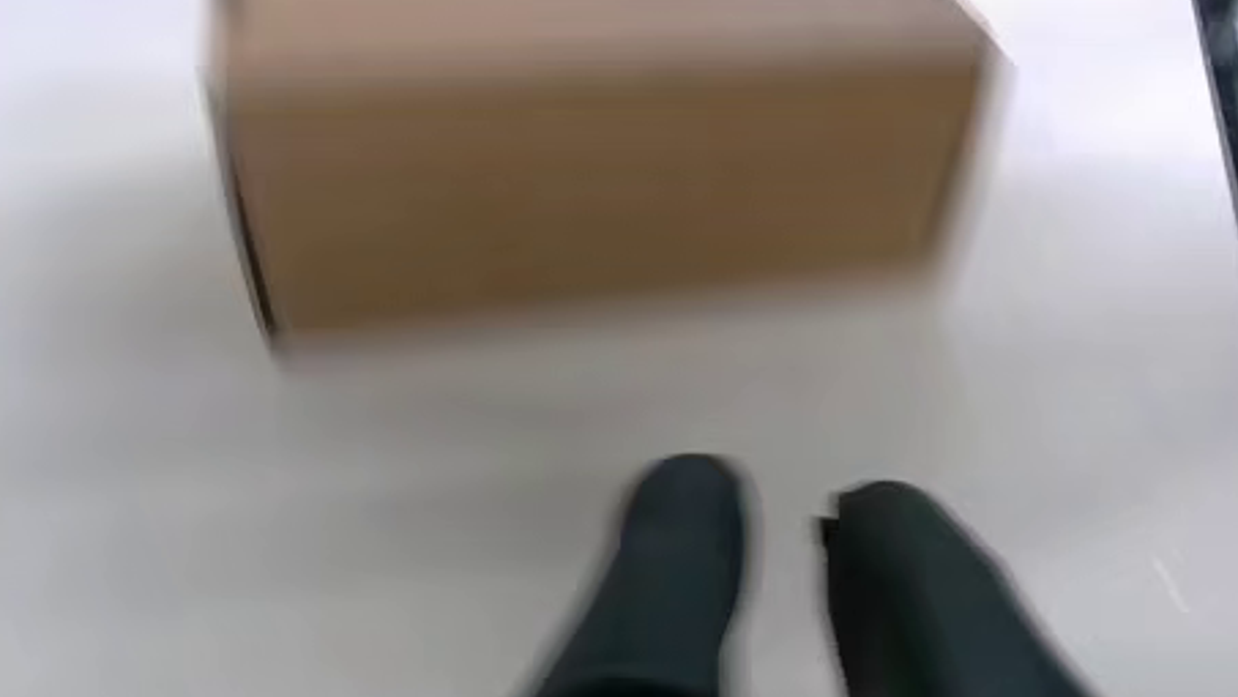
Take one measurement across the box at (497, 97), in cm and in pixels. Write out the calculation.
Actual span ≈ 13.8 cm
Edges: (211, 104), (979, 86)
Span in the image = √((979 - 211)² + (104 - 86)²) = 768 px
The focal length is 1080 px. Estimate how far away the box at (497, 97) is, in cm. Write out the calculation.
Distance from the camera = focal length · actual span / span in the image = 1080 · 13.8 / 768 = 19.4 cm
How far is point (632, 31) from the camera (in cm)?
19.6
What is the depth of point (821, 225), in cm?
22.2
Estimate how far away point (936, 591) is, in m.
0.078
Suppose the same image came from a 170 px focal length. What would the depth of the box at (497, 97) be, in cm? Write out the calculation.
Distance from the camera = focal length · actual span / span in the image = 170 · 13.8 / 768 = 3.1 cm
